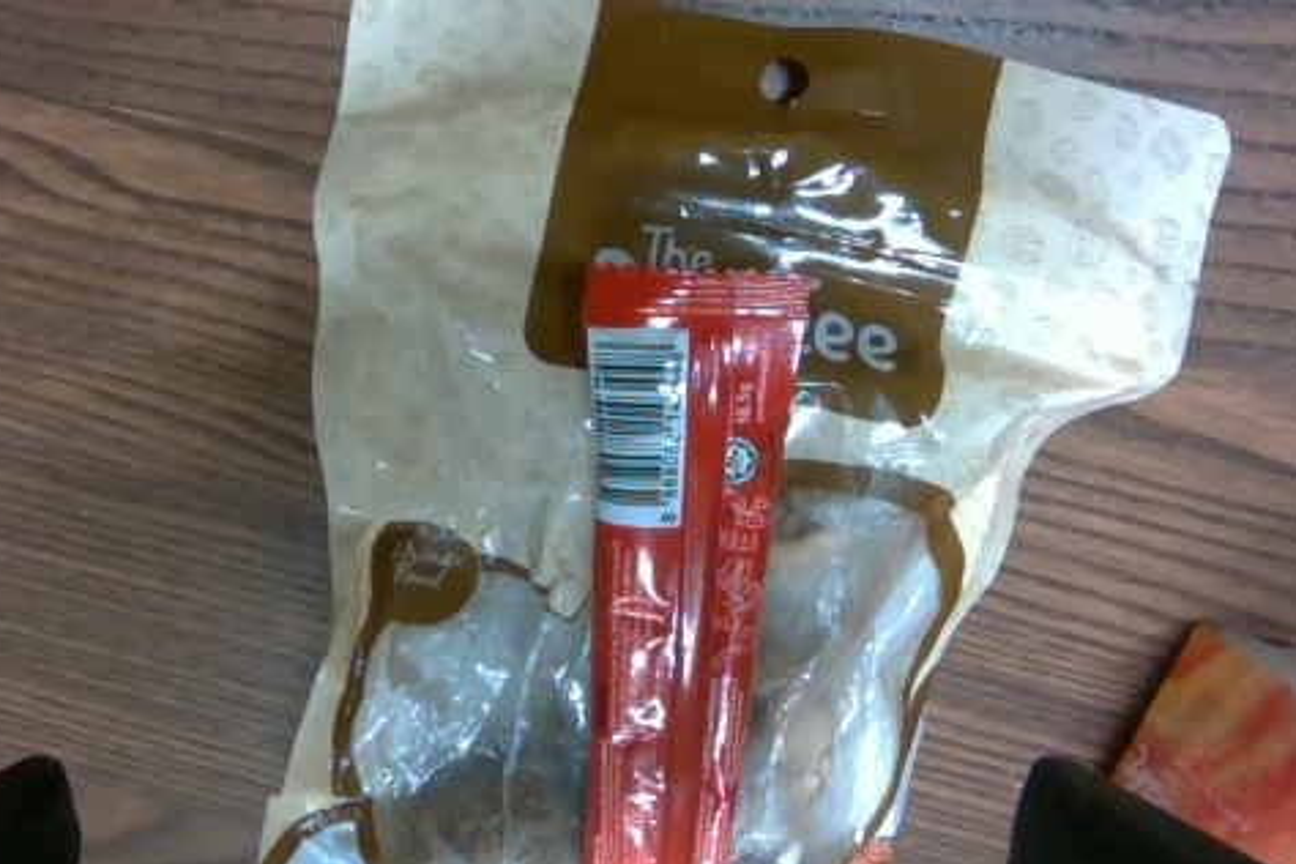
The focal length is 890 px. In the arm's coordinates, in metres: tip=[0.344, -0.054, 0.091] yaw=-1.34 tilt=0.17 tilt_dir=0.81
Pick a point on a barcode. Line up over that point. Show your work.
Barcode: pixel (638, 354)
Going straight down, the gripper lands at: (560, 559)
Offset right in the picture ≈ 0.012 m
Offset up in the picture ≈ 0.039 m
Picture right, in the arm's axes = (cos(yaw), sin(yaw)) = (cos(-1.34), sin(-1.34)) = (0.229, -0.973)
Picture up, in the arm's axes = (-sin(yaw), cos(yaw)) = (0.973, 0.229)
Move = offset right × picture right + offset up × picture up = 0.012 × (0.229, -0.973) + 0.039 × (0.973, 0.229) = (0.041, -0.003) m
Goal = tip + move = (0.344, -0.054) + (0.041, -0.003) = (0.385, -0.057) m
Distance to move = √(0.041² + (-0.003)²) = 0.041 m
Already lined up (within 0.02 m)? 0.041 ≥ 0.02, so no
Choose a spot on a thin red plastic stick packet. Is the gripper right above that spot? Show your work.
Thin red plastic stick packet: pixel (693, 332)
Going straight down, the gripper lands at: (560, 559)
Offset right in the picture ≈ 0.020 m
Offset up in the picture ≈ 0.042 m
Picture right, in the arm's axes = (cos(yaw), sin(yaw)) = (cos(-1.34), sin(-1.34)) = (0.229, -0.973)
Picture up, in the arm's axes = (-sin(yaw), cos(yaw)) = (0.973, 0.229)
Move = offset right × picture right + offset up × picture up = 0.020 × (0.229, -0.973) + 0.042 × (0.973, 0.229) = (0.045, -0.010) m
Goal = tip + move = (0.344, -0.054) + (0.045, -0.010) = (0.389, -0.064) m
Distance to move = √(0.045² + (-0.010)²) = 0.046 m
Lined up (within 0.02 m)? 0.046 ≥ 0.02, so no
